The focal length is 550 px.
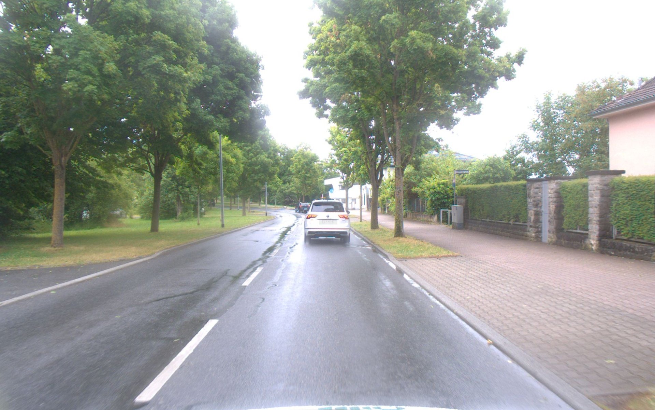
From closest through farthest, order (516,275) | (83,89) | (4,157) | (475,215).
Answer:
1. (516,275)
2. (83,89)
3. (4,157)
4. (475,215)

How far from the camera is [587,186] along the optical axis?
1569cm

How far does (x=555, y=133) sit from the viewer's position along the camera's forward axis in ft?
117

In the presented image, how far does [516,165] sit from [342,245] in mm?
19477

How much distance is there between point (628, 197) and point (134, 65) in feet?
48.1

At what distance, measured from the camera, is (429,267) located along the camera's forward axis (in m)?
12.7

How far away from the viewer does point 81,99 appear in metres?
15.0

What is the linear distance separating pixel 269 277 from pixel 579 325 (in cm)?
641

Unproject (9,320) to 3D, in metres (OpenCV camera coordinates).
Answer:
(-4.18, 1.47, 7.12)

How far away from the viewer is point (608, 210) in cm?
1466

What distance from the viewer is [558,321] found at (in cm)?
680

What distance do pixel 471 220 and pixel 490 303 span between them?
64.3 feet

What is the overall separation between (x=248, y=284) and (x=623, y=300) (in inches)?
247

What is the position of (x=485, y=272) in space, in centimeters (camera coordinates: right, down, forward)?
(312, 138, 1122)

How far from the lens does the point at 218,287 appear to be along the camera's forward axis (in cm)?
988

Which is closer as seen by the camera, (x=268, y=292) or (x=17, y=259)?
(x=268, y=292)

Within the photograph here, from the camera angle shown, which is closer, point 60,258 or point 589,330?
point 589,330

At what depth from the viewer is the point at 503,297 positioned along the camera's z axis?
28.2 feet

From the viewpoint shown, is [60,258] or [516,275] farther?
[60,258]

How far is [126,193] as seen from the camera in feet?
139

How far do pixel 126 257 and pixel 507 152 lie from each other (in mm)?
27542

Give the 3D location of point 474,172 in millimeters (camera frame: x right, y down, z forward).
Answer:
(8851, -1765, 34357)

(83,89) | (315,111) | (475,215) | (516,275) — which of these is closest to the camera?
(516,275)
